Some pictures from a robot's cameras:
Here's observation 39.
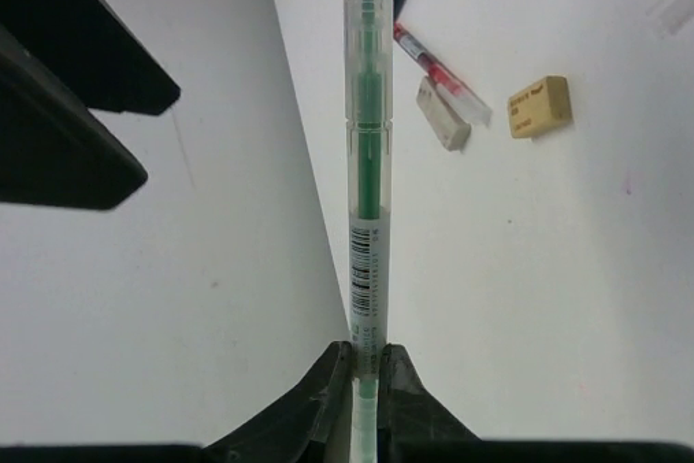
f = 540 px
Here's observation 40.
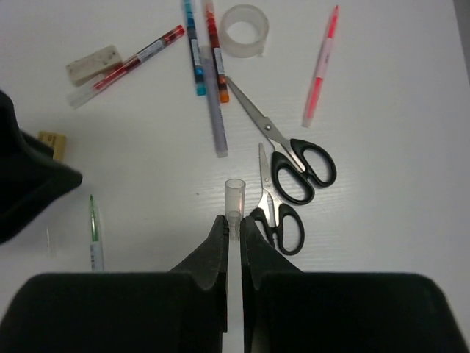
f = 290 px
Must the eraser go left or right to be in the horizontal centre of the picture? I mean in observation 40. right
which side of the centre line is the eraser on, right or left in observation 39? right
